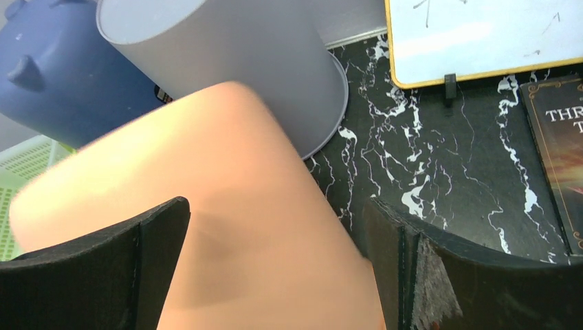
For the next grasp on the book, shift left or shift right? right
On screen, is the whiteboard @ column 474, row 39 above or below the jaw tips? above
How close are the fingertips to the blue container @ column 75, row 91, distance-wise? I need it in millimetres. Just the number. 372
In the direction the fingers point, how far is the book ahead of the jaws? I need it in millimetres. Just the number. 207
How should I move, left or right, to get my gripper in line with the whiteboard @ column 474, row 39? right
